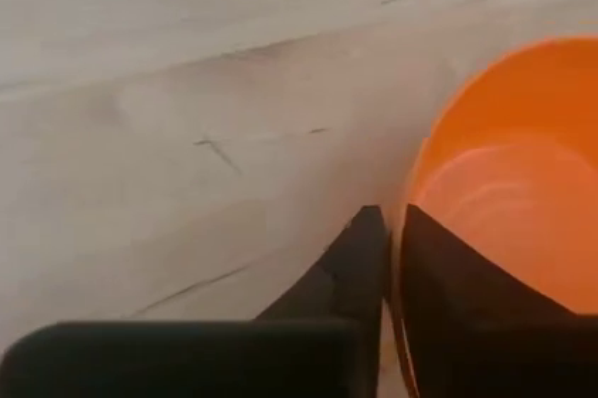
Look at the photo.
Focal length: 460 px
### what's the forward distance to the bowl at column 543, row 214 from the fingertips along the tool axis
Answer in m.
About 0.030 metres, forward only.

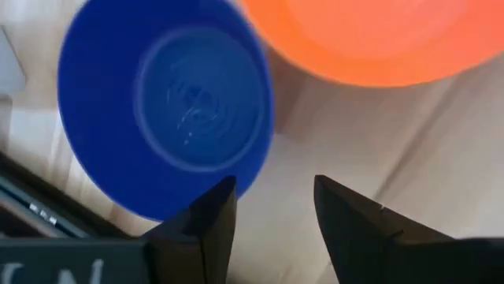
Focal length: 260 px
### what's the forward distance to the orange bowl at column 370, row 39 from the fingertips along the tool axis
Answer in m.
About 0.049 metres, forward only.

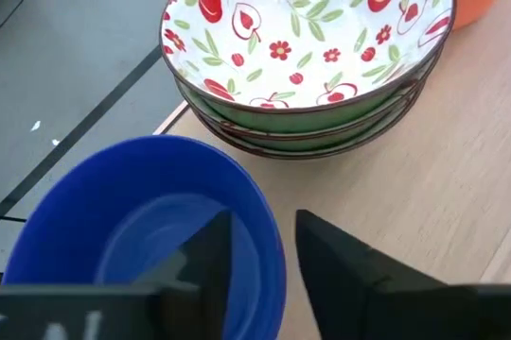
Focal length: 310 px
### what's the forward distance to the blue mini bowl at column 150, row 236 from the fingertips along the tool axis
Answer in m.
About 0.059 metres, forward only.

